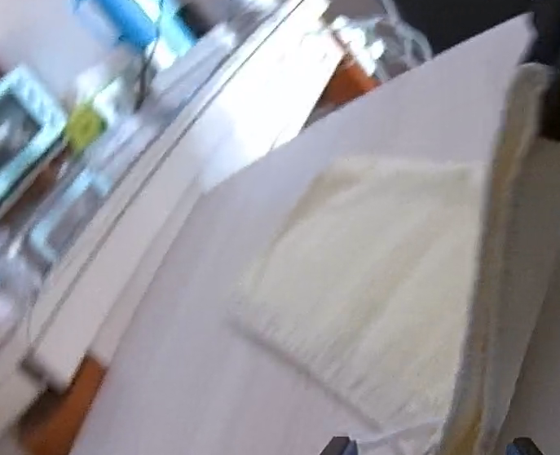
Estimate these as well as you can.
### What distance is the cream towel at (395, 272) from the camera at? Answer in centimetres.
30.1

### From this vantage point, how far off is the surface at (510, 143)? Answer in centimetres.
16.3

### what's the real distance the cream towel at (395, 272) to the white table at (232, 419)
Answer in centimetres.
11.5

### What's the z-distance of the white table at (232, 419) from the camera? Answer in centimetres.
31.0

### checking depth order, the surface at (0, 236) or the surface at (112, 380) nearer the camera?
surface at (112, 380)

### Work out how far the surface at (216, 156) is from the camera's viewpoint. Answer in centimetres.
73.5

